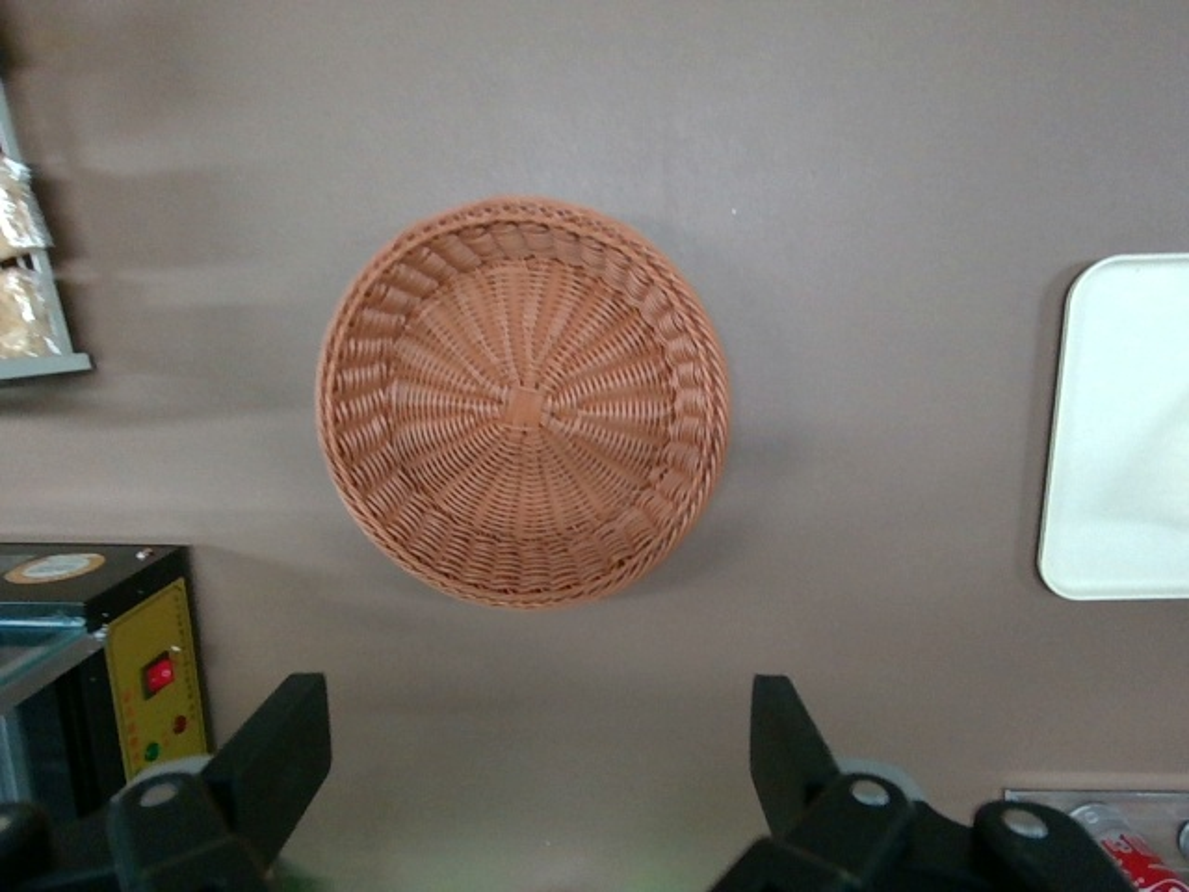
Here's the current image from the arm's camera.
[request] width check, the basket near (522, 370) vs 0.2 meters: is it wider
Reply YES or NO.
[reply] YES
